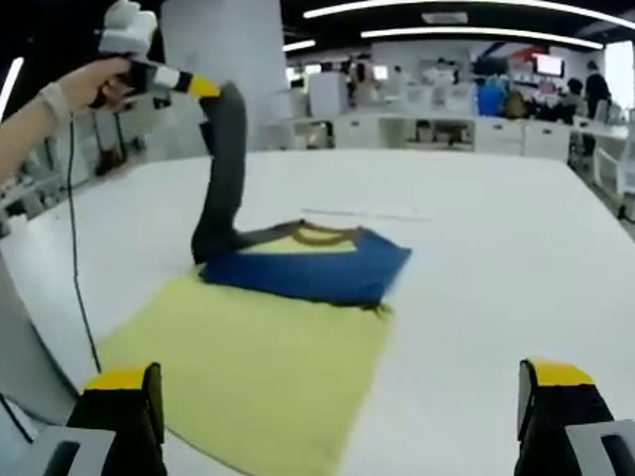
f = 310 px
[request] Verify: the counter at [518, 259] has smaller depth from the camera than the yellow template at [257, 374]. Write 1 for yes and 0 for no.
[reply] 0
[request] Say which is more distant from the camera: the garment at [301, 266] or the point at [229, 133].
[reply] Of the garment at [301, 266] and the point at [229, 133], the camera is farther from the garment at [301, 266].
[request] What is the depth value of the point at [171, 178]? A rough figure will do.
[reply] Judging by eye, the point at [171, 178] is 1249 millimetres from the camera.
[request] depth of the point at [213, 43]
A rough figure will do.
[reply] The point at [213, 43] has a depth from the camera of 2605 millimetres.
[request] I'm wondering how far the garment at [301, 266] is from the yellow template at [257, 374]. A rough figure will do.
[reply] distance from the yellow template at [257, 374] to the garment at [301, 266] is roughly 212 millimetres
